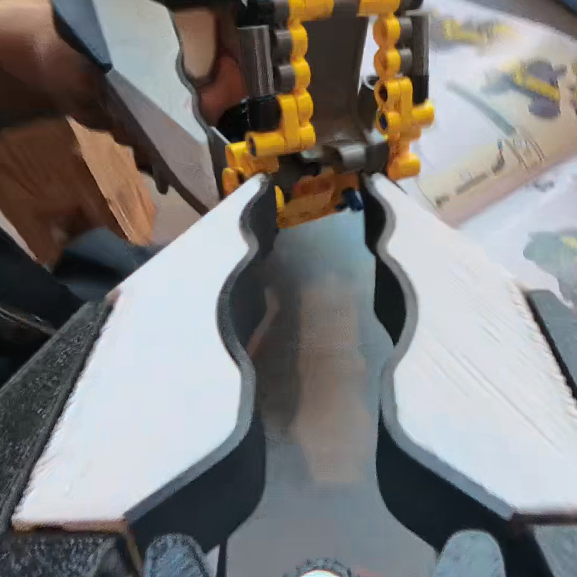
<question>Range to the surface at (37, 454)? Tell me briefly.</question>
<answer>It's roughly 2.9 inches from the lens.</answer>
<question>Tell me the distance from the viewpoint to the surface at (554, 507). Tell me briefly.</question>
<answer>That's 2.5 inches.</answer>
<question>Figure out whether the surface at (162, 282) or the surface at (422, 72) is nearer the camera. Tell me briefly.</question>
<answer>The surface at (162, 282), it seems.</answer>
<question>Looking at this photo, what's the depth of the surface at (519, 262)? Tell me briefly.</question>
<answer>The depth is 8.4 inches.</answer>
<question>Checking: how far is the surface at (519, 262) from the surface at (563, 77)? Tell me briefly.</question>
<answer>About 4.5 inches.</answer>
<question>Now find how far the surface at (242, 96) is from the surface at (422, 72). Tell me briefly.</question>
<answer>It comes to 4.8 inches.</answer>
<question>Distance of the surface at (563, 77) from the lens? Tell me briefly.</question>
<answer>Looks like 10.3 inches.</answer>
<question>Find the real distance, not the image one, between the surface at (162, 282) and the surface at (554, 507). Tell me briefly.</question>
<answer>Straight line: 2.7 inches.</answer>
